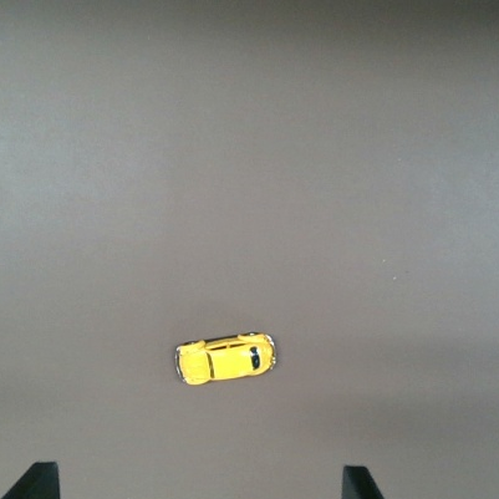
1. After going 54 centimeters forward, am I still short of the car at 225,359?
no
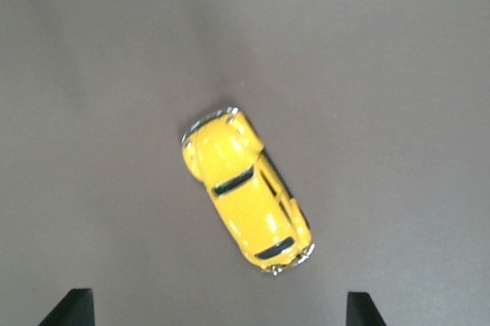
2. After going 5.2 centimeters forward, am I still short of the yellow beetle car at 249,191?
yes
